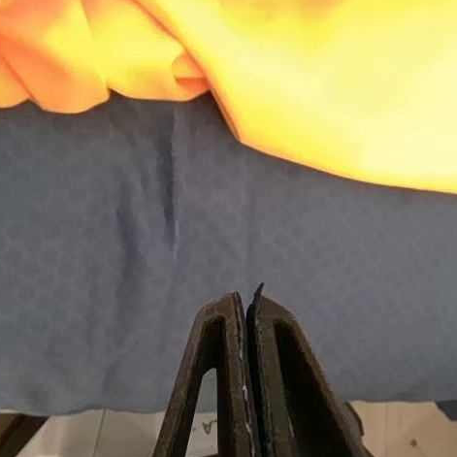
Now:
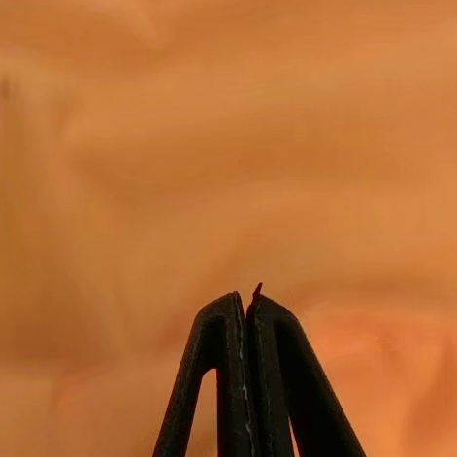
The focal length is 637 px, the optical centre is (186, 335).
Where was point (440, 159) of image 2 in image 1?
out of view
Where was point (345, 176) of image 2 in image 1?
out of view
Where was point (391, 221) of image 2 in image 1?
out of view
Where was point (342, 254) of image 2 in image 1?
out of view
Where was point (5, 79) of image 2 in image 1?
out of view
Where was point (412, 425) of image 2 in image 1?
out of view
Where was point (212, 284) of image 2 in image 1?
out of view
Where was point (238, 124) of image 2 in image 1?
out of view
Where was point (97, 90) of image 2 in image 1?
out of view
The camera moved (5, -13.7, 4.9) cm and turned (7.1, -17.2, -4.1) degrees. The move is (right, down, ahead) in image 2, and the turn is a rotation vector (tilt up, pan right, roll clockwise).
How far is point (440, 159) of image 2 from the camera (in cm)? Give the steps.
Match in image 1: out of view, so can't triangulate
Depth by eye: about 17.1 cm
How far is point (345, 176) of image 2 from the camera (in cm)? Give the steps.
Match in image 1: out of view, so can't triangulate
Depth by eye: about 16.6 cm
